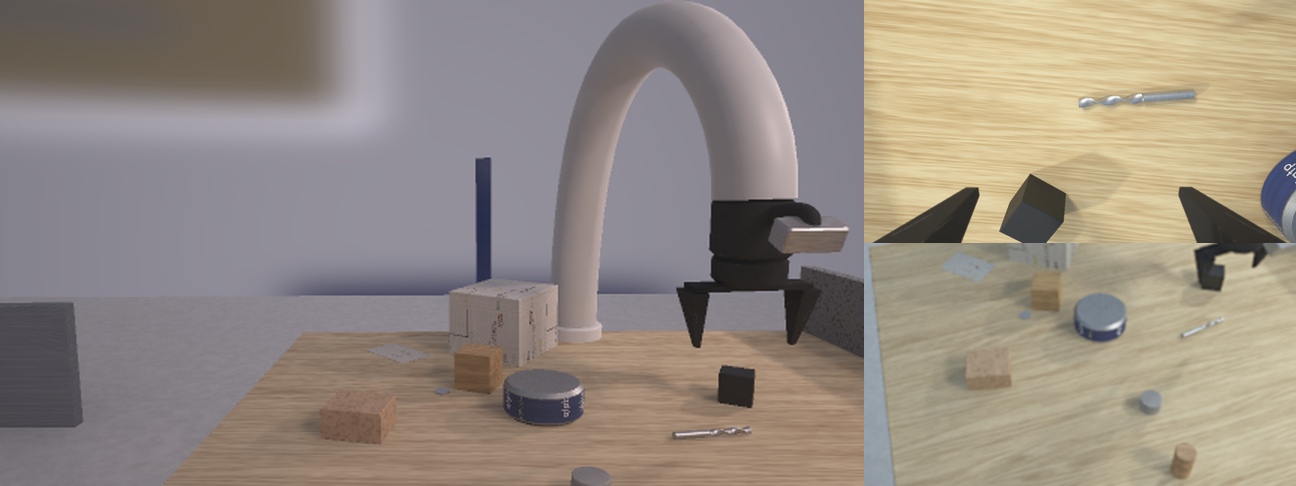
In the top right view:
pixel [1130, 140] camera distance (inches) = 8.3
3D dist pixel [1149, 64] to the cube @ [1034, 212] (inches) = 5.1
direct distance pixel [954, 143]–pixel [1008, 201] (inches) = 2.6
